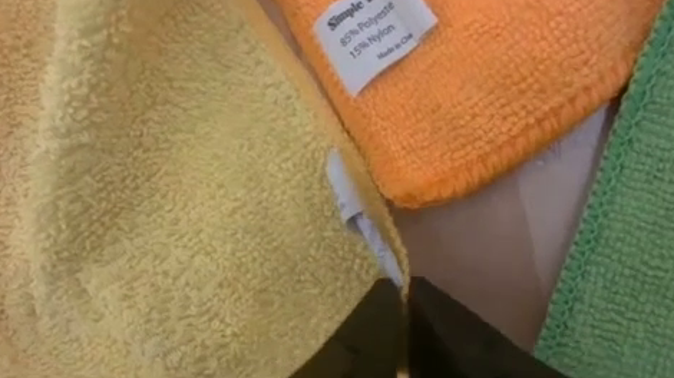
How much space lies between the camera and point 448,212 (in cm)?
10.1

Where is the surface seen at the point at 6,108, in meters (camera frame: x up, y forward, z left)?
(0.024, 0.140, 0.097)

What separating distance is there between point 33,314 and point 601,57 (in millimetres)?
156

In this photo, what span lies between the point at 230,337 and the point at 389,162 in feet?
0.193

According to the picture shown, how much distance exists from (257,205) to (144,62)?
4.8 cm

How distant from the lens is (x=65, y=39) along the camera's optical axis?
124 millimetres

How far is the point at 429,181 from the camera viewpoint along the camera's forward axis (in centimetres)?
9.9

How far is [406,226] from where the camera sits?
0.104m

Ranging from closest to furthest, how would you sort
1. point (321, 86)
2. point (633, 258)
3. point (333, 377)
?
point (333, 377), point (633, 258), point (321, 86)

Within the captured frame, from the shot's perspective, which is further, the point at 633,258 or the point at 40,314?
the point at 40,314

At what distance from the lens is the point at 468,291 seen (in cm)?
10.0

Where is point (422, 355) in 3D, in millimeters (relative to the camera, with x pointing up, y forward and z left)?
(-30, 81, -15)

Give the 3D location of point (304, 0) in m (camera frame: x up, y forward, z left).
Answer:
(0.044, 0.112, 0.007)

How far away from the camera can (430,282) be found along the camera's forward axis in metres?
0.103

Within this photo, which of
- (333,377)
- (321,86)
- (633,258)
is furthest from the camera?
(321,86)

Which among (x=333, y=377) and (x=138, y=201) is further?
(x=138, y=201)

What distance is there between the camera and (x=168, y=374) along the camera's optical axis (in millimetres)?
119

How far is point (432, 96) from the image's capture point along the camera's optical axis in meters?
0.101

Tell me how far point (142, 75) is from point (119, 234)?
0.042 meters

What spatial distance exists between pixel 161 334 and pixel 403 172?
0.245ft

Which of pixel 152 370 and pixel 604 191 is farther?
pixel 152 370

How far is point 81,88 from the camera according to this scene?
123 mm

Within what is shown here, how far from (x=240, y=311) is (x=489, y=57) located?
0.269ft
